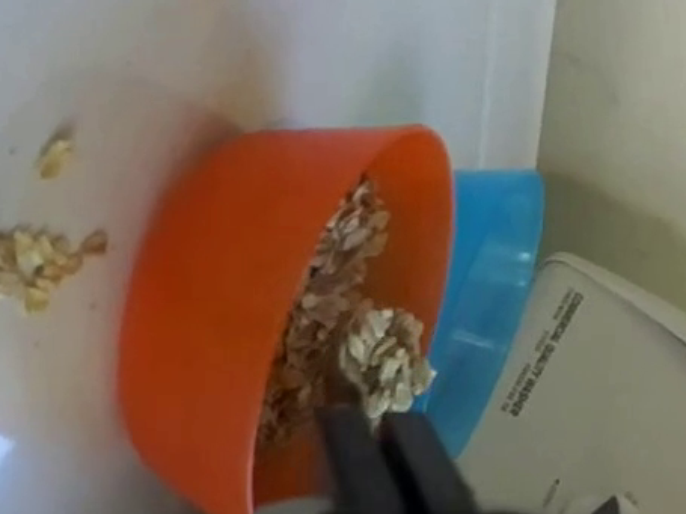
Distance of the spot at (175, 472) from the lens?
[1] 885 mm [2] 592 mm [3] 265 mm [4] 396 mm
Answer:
[3] 265 mm
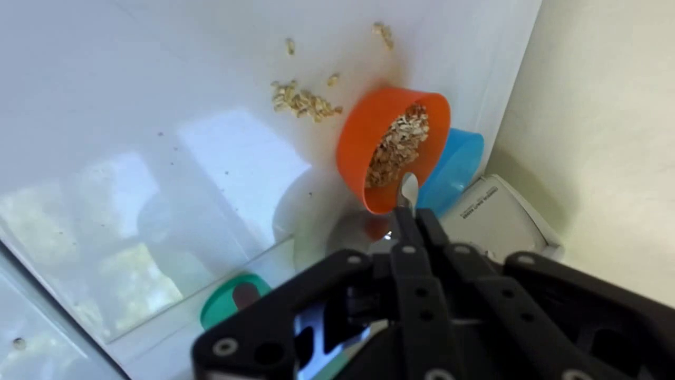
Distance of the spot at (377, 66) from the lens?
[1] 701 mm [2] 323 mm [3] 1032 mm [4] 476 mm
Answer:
[2] 323 mm
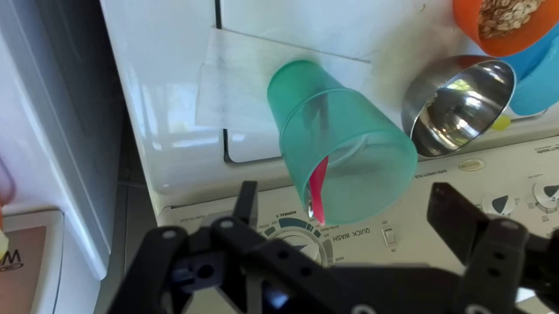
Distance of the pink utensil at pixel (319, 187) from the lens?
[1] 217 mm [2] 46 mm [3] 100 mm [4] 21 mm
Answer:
[1] 217 mm
